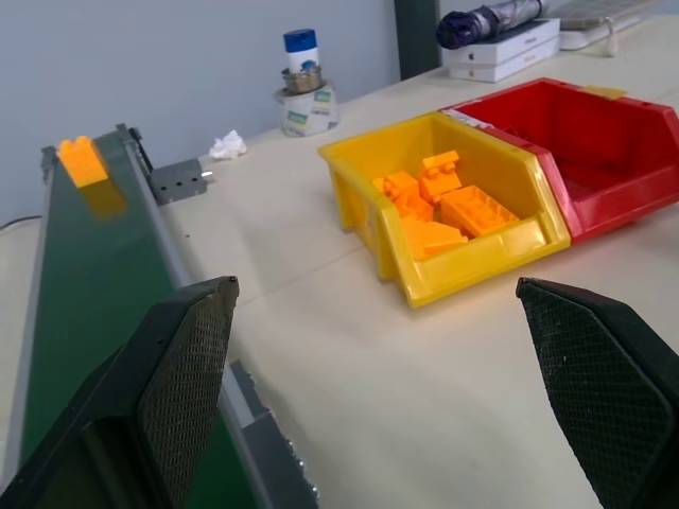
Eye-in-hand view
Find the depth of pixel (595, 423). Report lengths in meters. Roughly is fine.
About 0.07 meters.
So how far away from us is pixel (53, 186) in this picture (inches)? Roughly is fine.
About 17 inches.
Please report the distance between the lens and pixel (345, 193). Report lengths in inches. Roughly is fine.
About 14 inches.
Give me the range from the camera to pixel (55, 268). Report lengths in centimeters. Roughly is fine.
About 29 centimeters.
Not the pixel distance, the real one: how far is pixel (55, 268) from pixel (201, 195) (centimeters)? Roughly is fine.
About 26 centimeters.
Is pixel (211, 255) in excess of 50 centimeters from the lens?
Nope.
